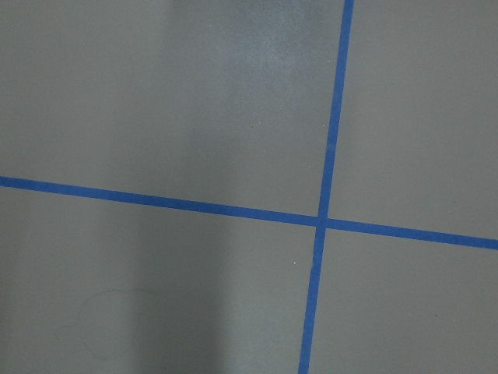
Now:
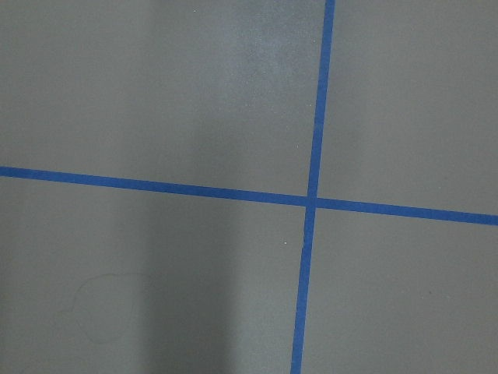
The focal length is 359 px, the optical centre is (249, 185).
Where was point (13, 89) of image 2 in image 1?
[21, 98]
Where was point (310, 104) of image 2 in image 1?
[323, 124]
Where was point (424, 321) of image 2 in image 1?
[429, 344]
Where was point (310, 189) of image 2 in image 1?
[321, 209]
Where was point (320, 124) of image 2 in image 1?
[332, 144]
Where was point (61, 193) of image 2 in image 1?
[68, 205]
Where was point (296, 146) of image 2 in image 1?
[308, 165]
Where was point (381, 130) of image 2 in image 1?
[393, 153]
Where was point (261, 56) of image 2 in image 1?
[276, 74]
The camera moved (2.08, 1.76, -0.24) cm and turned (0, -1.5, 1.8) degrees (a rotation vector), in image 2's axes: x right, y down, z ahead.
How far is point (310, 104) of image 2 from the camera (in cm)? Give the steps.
Match in image 1: (323, 124)
Lens distortion: small
Corrected for the turn = (323, 124) rotated by (0, 1.5, -1.8) degrees = (331, 121)
Shift in x = 331 - 310 = 21 px
Pixels from centre = 331 - 249 = 82 px
Depth = (focal length * move right - pixels from centre * move ahead) / shift = (359 * 2.08 - 82 * (-0.24)) / 21 = (746.72 - (-19.68)) / 21 = 766.4 / 21 = 36.5 cm
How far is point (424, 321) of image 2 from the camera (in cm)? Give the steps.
Match in image 1: (429, 344)
Lens distortion: small
Corrected for the turn = (429, 344) rotated by (0, 1.5, -1.8) degrees = (446, 340)
Shift in x = 446 - 424 = 22 px
Pixels from centre = 446 - 249 = 197 px
Depth = (focal length * move right - pixels from centre * move ahead) / shift = (359 * 2.08 - 197 * (-0.24)) / 22 = (746.72 - (-47.28)) / 22 = 794 / 22 = 36.1 cm
